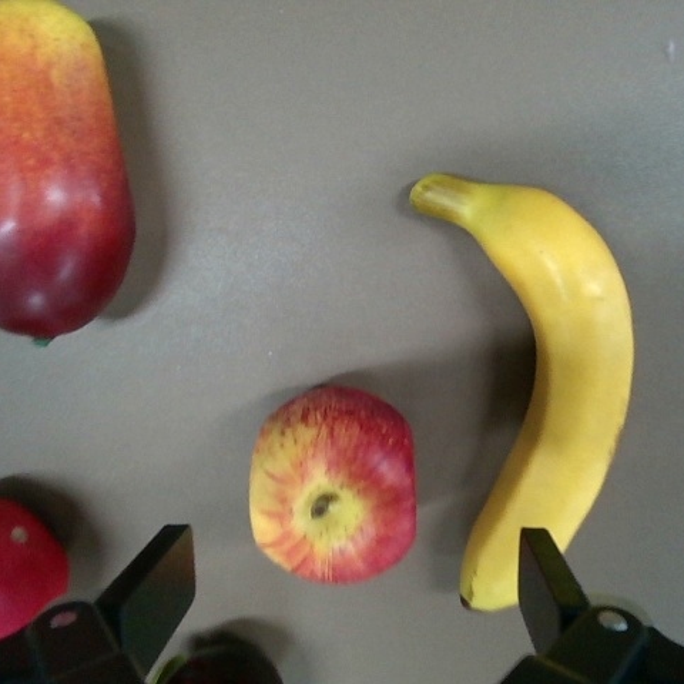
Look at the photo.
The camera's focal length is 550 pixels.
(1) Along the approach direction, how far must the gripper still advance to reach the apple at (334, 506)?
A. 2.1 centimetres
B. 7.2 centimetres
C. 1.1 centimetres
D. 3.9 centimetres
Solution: D.
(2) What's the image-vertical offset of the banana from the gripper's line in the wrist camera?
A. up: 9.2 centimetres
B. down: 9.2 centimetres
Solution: A.
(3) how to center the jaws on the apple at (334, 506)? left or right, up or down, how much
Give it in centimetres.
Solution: Left: 1.1 centimetres and up: 0.1 centimetres.
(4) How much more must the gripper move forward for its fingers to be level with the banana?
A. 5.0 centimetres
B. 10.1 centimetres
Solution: A.
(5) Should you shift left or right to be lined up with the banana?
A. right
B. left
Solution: A.
